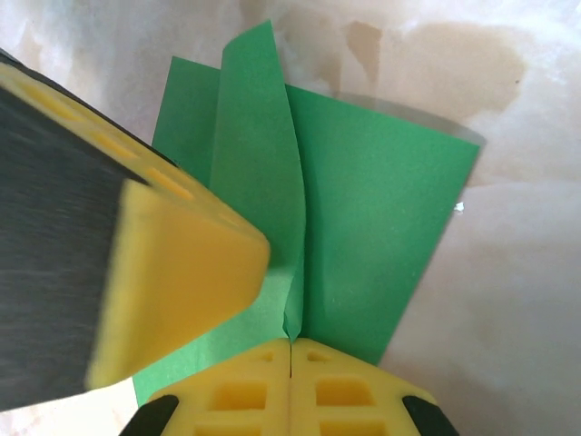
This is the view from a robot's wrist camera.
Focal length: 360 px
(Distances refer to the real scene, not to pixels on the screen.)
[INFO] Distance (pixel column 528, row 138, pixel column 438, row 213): 2.1 centimetres
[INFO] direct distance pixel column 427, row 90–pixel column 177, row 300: 6.5 centimetres
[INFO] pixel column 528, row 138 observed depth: 6.7 centimetres
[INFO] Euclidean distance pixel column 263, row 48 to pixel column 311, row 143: 2.9 centimetres
